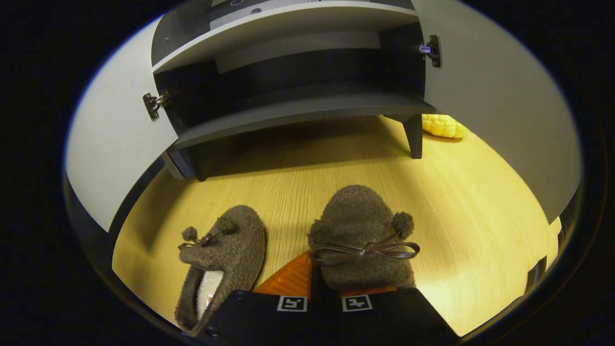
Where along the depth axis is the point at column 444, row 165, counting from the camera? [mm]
256 millimeters
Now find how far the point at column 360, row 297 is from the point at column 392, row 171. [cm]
25.6 centimeters
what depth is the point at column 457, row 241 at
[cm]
14.3 centimeters
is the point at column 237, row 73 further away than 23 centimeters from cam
yes
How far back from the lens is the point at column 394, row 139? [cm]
35.0 centimeters
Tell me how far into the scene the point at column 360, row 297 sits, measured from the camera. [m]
0.059 meters
